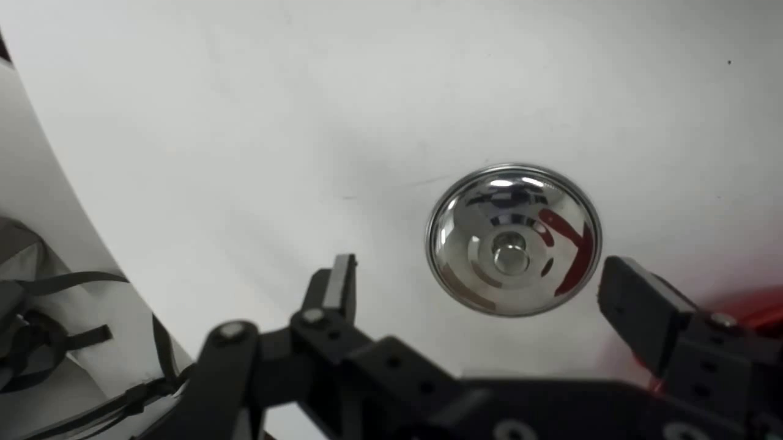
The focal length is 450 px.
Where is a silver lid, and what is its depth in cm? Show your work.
Location: (512, 228)
Edge pixels: (426, 240), (601, 240)
Apparent span = 601 − 426 = 175 px
Physical span ≈ 9.3 cm
Depth = focal length × physical span / apparent span = 450 × 9.3 / 175 = 23.9 cm
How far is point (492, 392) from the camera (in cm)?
8.3
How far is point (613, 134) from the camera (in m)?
0.217
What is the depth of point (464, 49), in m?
0.216
